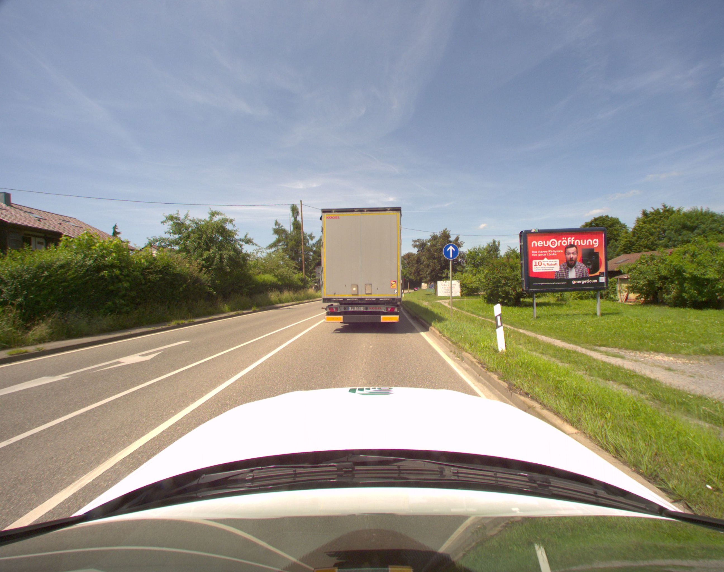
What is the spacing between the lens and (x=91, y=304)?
9.36 meters

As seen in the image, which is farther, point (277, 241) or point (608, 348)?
point (277, 241)

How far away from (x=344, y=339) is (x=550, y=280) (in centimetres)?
1019

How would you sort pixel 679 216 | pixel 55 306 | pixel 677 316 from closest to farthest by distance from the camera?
pixel 55 306, pixel 677 316, pixel 679 216

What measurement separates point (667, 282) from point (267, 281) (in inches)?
1053

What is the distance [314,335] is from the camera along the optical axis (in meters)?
8.53

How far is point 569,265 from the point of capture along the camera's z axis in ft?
40.4

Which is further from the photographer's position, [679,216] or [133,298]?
[679,216]

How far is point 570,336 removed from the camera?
8701mm

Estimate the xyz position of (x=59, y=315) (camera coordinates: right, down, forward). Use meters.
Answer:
(-9.36, 0.94, 8.24)

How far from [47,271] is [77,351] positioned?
328cm

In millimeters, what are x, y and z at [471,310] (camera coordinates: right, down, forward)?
(6517, 1635, 16922)

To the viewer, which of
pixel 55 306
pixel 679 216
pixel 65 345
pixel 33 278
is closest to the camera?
pixel 65 345

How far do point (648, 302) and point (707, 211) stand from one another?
31649 millimetres

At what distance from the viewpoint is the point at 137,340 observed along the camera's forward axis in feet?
26.3

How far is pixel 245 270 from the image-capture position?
18757 millimetres

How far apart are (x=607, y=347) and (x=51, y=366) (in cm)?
1335

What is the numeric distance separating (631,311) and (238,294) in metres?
22.6

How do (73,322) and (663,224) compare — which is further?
(663,224)

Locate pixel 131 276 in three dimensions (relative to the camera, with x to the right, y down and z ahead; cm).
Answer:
(-871, -27, 1000)

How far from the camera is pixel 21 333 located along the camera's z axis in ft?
23.3

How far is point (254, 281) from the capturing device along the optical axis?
20.5 meters

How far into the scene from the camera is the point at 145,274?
434 inches
